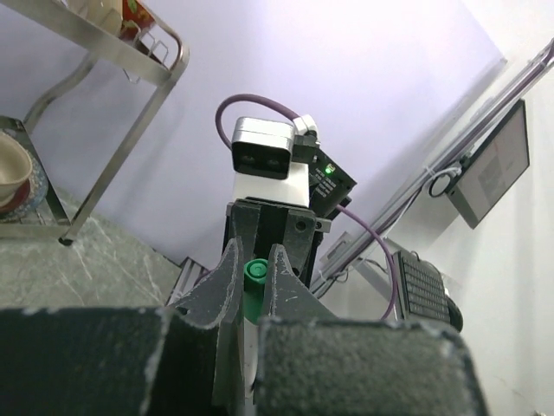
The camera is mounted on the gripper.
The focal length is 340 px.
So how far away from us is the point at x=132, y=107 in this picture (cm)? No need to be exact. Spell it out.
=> Seventy-three centimetres
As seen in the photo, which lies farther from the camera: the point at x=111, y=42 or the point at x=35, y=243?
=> The point at x=35, y=243
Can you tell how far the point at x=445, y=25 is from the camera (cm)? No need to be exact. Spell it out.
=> Seventy-one centimetres
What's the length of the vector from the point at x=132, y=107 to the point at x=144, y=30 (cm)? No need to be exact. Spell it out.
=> Twenty-four centimetres
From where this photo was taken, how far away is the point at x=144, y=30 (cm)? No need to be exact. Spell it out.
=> Fifty-one centimetres
